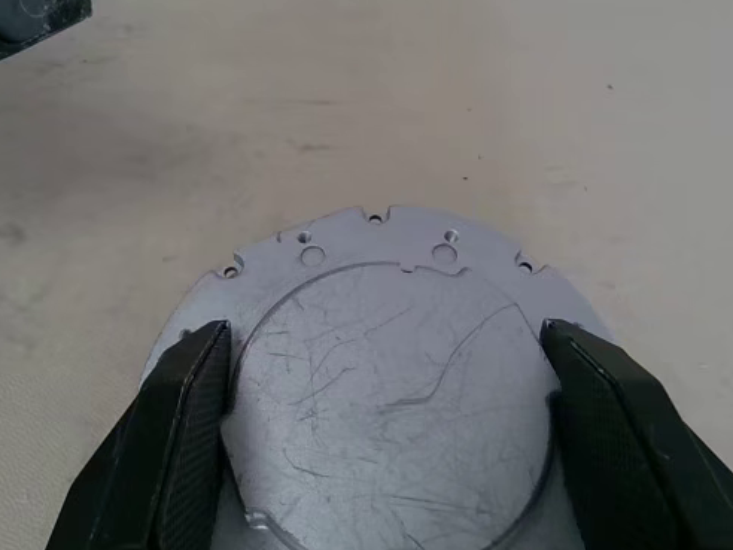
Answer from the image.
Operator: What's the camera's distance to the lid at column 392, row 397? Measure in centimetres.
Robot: about 9.6 centimetres
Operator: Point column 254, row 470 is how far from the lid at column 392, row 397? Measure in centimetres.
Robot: about 2.4 centimetres
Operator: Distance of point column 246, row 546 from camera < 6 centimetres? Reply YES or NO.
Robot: NO
